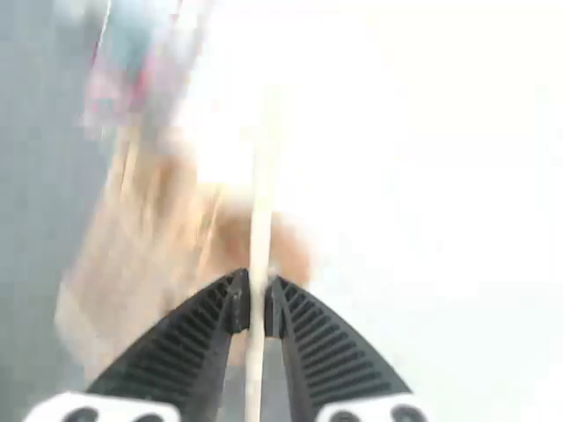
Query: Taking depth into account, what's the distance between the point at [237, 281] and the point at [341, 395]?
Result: 0.045 metres.
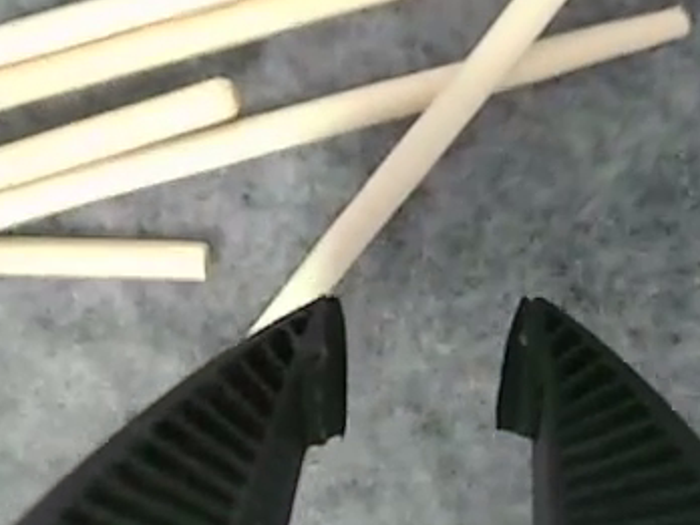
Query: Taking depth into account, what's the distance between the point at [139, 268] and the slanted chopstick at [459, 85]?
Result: 0.055 metres.
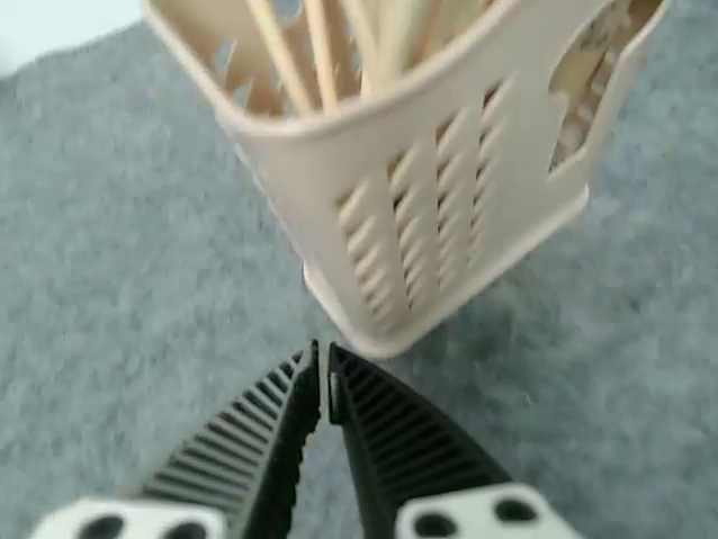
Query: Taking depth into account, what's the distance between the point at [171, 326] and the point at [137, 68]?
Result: 0.154 metres.
